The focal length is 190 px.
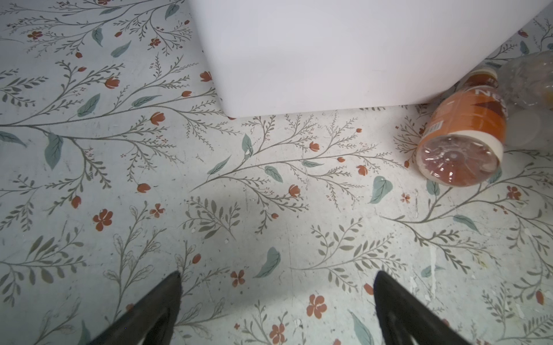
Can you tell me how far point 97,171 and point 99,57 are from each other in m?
0.145

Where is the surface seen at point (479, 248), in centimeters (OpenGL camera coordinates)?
(19.4, -6.8, -18.6)

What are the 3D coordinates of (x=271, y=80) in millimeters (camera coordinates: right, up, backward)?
(-5, 77, -173)

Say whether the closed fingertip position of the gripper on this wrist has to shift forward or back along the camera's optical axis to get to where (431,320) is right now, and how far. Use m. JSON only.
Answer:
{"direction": "back", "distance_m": 0.030}

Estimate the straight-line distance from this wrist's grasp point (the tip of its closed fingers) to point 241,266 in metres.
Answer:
0.081

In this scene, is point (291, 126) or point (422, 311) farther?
point (291, 126)

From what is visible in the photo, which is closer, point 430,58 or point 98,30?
point 430,58

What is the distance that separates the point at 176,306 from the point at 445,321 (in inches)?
8.23

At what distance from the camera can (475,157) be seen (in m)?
0.162

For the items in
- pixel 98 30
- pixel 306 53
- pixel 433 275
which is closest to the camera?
pixel 306 53

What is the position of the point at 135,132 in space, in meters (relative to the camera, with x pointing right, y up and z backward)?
(-0.148, 0.039, -0.203)

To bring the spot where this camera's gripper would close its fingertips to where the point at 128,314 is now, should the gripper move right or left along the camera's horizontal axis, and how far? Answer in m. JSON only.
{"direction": "left", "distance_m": 0.051}

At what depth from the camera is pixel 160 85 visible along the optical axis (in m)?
0.227

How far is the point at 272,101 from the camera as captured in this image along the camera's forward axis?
19.8 centimetres

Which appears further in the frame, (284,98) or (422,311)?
(284,98)

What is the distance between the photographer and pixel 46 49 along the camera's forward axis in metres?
0.233

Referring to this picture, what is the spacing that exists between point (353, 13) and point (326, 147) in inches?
4.39

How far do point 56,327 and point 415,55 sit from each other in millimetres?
350

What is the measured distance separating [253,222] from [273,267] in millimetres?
40

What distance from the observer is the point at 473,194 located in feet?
0.674

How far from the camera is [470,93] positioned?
0.193m

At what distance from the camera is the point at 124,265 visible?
16.0 centimetres

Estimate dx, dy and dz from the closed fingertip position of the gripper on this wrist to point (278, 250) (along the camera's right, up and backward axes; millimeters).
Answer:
(2, -14, -78)

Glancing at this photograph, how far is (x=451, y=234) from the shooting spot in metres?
0.189

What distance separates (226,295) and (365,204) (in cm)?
14.8

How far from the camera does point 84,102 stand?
0.212 m

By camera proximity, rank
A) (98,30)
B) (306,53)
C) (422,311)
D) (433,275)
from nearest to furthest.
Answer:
1. (422,311)
2. (306,53)
3. (433,275)
4. (98,30)
